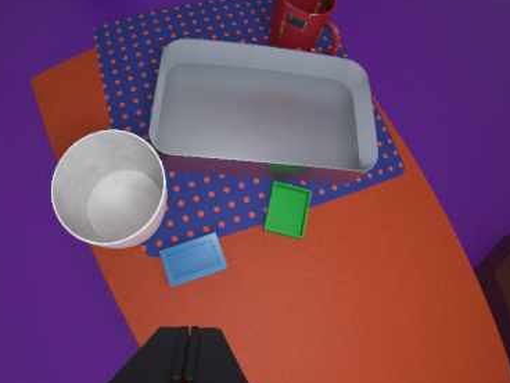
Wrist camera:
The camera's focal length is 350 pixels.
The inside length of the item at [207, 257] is 6 cm.
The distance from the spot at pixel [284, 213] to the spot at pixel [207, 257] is 12 cm.
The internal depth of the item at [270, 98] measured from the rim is 6 cm.
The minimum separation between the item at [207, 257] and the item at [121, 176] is 2 cm.
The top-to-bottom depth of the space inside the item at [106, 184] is 10 cm.
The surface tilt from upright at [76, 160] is 3 deg.
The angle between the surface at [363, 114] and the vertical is 0 deg.
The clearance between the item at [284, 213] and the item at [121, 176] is 13 cm.
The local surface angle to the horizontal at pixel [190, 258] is 0 deg.
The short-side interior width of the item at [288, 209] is 5 cm.
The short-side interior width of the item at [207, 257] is 3 cm.
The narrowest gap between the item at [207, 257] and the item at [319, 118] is 8 cm.
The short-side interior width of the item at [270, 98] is 18 cm.
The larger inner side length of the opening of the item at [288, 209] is 6 cm.
